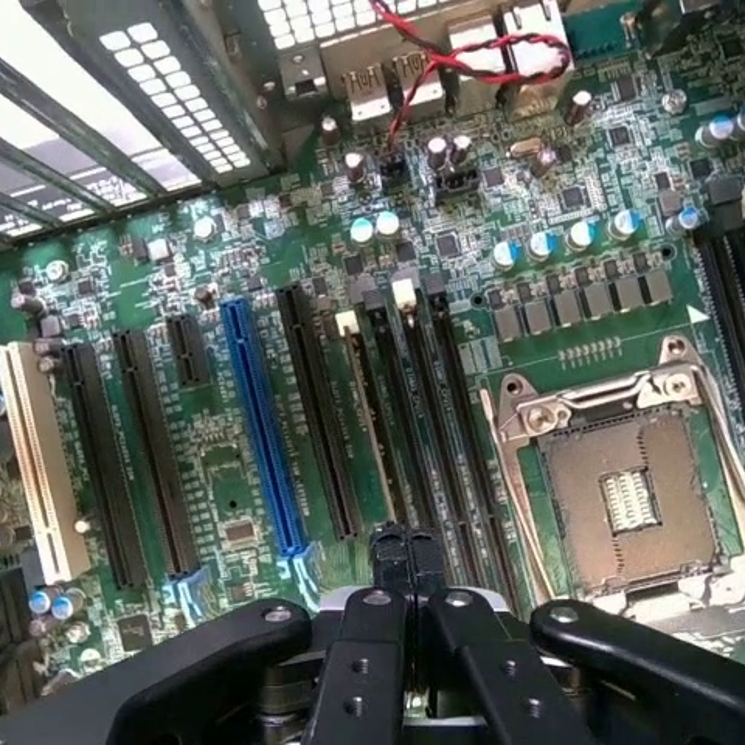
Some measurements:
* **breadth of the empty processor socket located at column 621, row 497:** 5 cm.
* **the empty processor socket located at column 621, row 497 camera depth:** 21 cm.
